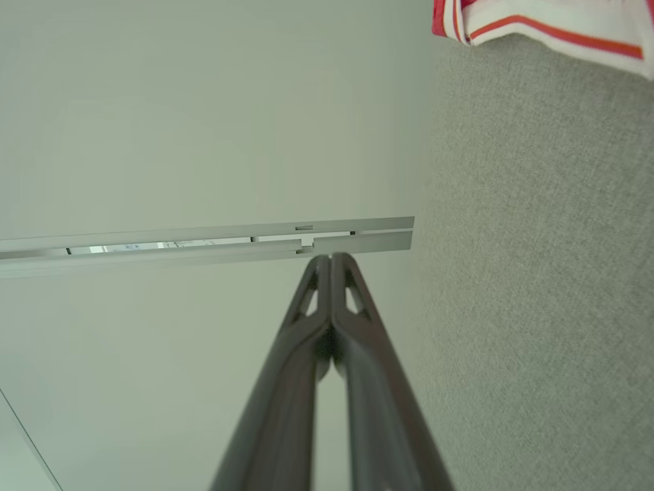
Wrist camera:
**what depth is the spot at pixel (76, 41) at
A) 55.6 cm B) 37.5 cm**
A

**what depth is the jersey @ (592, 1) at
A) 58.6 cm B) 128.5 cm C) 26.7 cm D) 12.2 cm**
D

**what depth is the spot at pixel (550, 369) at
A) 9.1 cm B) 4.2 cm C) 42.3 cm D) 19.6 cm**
D

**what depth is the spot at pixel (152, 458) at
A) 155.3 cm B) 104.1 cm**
B

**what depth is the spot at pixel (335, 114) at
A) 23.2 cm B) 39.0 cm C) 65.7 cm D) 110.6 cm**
C

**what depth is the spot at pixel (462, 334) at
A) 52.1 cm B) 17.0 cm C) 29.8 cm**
C

